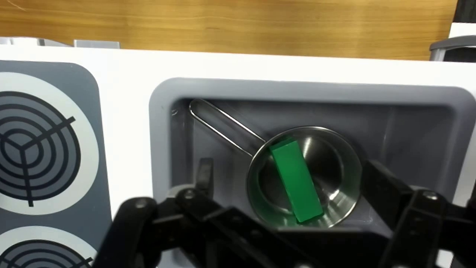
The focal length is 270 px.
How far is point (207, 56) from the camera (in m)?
0.199
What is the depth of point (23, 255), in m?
0.241
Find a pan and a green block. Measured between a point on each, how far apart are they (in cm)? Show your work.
Pan: at (328, 163), depth: about 29.2 cm
Green block: at (297, 182), depth: about 28.4 cm
Gap across the image: about 4.0 cm
Depth gap = 29.2 - 28.4 = 0.8 cm
Straight-line distance = sqrt(gap across the image^2 + depth gap^2) = sqrt(4.0^2 + 0.8^2) = 4.1 cm
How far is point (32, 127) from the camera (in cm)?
21.1
